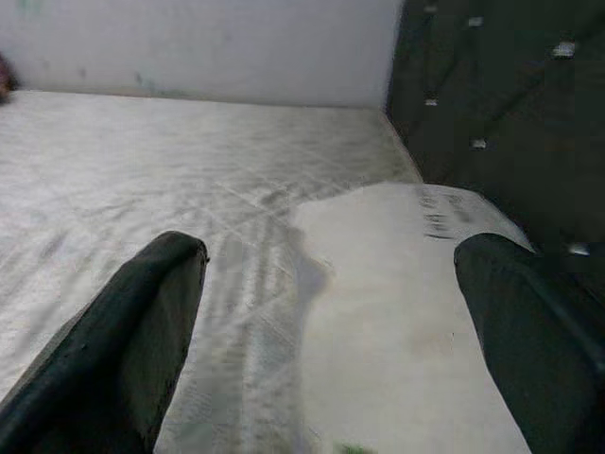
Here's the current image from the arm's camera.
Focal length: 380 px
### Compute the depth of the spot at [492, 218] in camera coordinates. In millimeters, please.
about 516mm

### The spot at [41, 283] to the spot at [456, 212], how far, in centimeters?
about 61.6cm

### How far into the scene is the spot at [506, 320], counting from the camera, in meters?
about 0.082m

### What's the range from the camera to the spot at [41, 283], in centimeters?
about 58.7cm

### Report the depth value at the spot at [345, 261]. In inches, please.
about 18.4in

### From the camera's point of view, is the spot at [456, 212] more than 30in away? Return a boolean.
false

